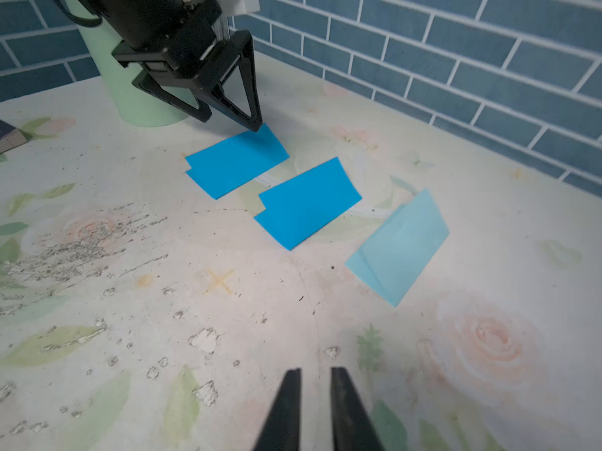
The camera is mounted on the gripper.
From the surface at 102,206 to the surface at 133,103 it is 0.16 m.
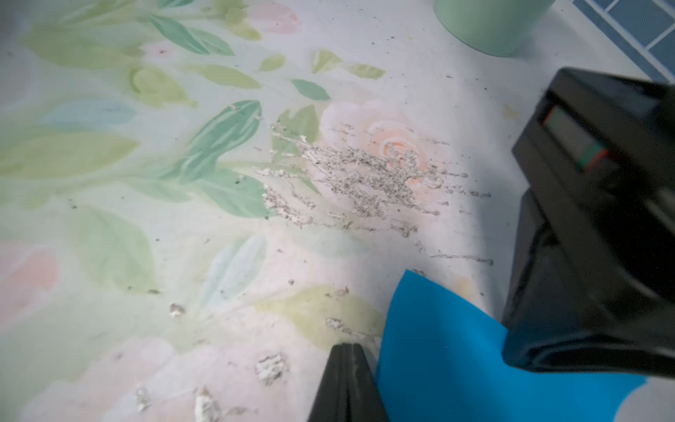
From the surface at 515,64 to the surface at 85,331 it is 0.38 m.
